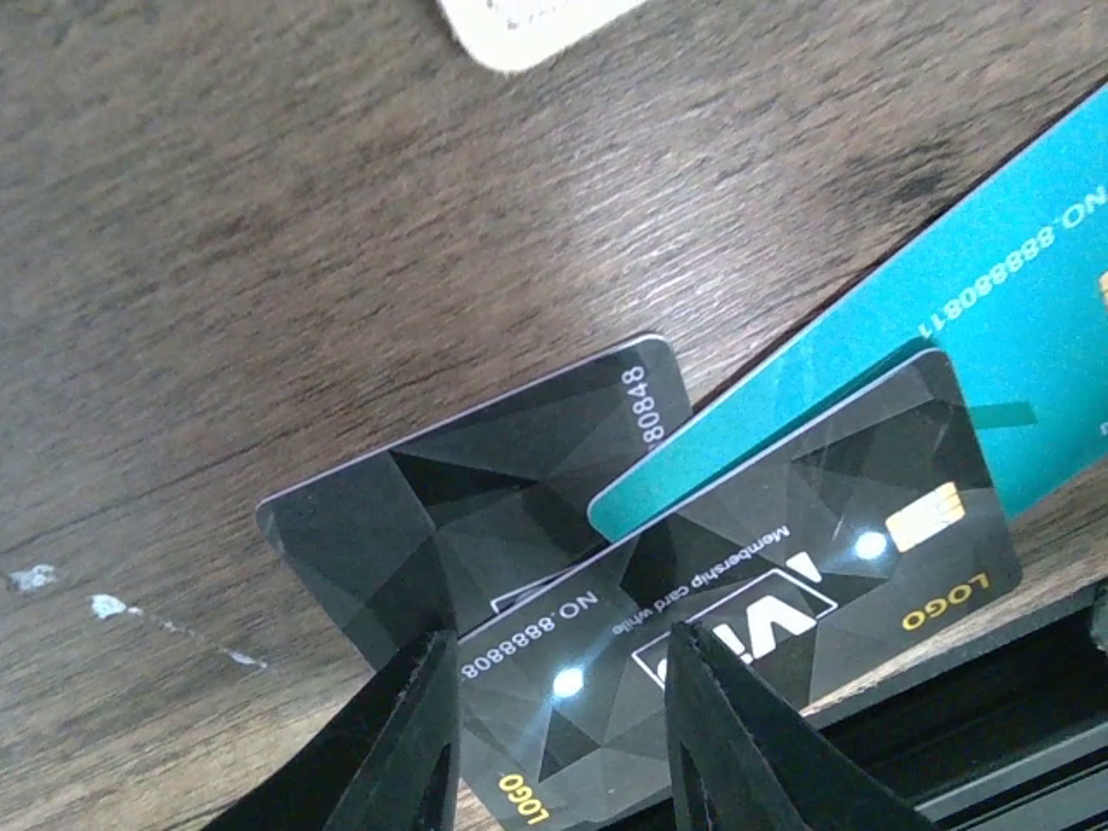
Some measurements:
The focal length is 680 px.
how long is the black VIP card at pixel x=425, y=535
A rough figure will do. 50 millimetres
